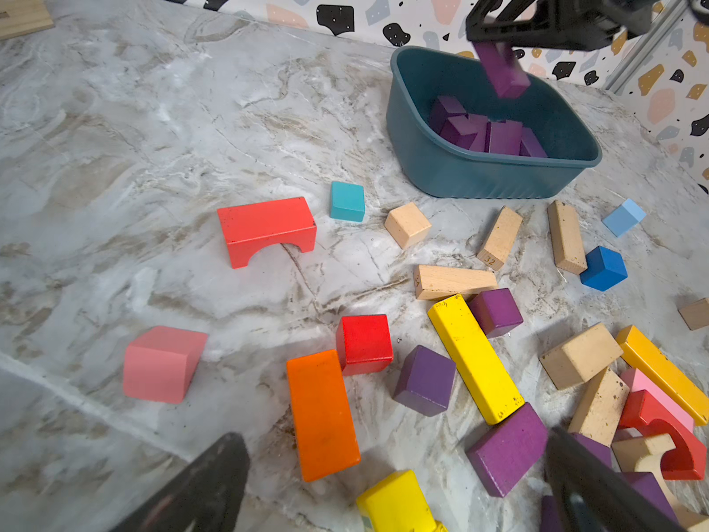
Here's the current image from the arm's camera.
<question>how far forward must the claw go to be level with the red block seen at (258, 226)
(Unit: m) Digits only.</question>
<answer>0.125</answer>
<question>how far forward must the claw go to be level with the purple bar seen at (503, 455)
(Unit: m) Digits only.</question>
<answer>0.060</answer>
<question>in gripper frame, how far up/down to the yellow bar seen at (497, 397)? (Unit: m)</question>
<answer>down by 0.079</answer>
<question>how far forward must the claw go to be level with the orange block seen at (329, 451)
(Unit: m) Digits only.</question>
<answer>0.033</answer>
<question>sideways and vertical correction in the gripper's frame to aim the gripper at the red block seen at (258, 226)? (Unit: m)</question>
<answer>left by 0.091, up by 0.026</answer>
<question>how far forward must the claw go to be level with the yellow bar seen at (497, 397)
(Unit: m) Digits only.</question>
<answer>0.088</answer>
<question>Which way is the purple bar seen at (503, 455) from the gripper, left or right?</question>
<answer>right</answer>
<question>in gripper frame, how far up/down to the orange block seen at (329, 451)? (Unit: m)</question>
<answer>down by 0.053</answer>
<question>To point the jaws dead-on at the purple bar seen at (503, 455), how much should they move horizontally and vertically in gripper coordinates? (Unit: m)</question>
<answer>right by 0.068, down by 0.096</answer>
